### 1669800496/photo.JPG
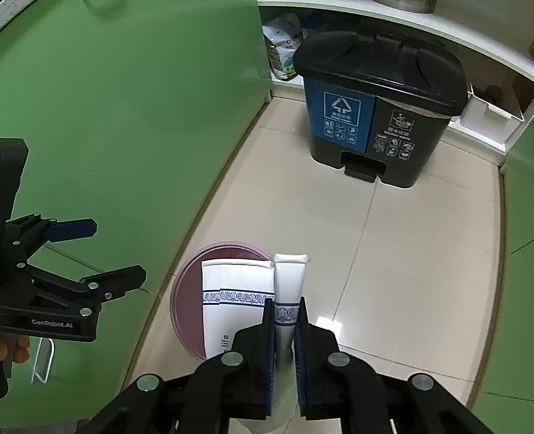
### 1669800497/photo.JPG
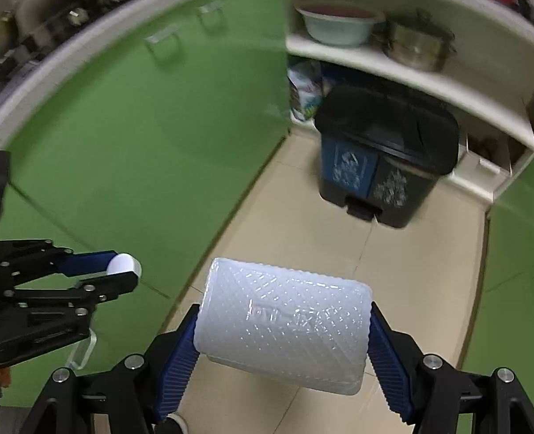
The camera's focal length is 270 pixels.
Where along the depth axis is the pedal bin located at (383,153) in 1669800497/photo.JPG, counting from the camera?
0.627 meters
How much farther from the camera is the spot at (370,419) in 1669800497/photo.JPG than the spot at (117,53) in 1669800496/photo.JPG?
0.245 meters
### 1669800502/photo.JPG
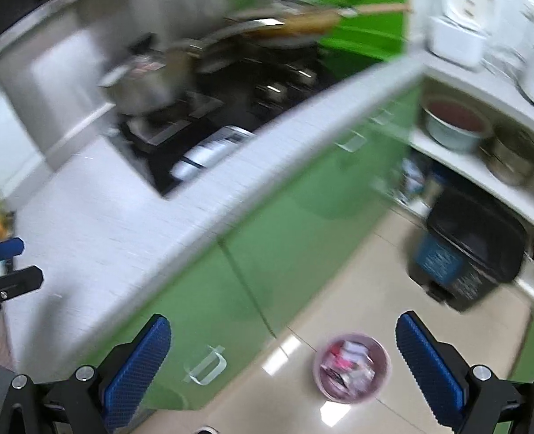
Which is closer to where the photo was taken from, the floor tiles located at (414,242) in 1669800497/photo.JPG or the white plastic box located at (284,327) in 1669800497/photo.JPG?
The white plastic box
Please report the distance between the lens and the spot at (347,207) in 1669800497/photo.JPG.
0.964 meters
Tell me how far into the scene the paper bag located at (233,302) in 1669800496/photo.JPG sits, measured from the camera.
0.147 meters
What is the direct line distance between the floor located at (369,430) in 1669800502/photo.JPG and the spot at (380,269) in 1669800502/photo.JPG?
0.679 meters
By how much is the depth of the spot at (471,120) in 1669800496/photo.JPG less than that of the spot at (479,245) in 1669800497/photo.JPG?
0.129 meters
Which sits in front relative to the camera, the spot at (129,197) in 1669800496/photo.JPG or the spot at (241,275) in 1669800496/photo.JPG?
The spot at (241,275) in 1669800496/photo.JPG
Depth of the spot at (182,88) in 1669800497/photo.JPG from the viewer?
0.500 meters
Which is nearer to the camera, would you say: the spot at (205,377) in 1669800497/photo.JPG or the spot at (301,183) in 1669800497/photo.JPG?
The spot at (205,377) in 1669800497/photo.JPG
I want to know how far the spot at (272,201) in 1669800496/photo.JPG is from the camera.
0.820 meters
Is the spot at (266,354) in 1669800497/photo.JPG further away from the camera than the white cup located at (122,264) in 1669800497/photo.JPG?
No
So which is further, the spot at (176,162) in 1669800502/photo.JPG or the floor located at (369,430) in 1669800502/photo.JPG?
The floor located at (369,430) in 1669800502/photo.JPG
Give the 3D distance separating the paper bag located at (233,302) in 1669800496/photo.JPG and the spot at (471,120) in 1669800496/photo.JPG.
0.976 meters
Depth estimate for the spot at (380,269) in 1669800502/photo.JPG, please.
1.096 meters
